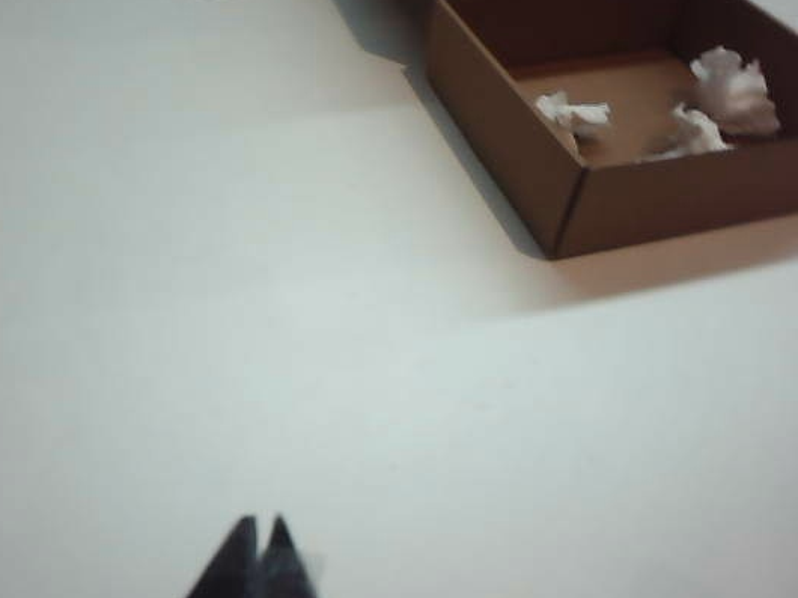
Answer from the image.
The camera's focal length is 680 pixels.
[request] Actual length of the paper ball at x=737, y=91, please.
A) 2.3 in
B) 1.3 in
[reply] A
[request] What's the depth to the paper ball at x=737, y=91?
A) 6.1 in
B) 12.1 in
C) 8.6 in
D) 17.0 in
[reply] D
